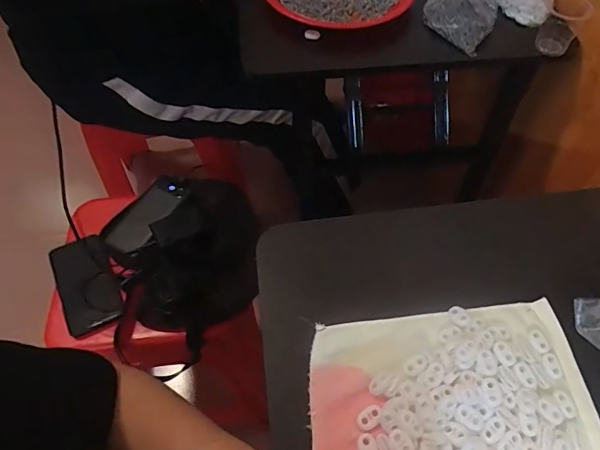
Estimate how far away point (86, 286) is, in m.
0.699
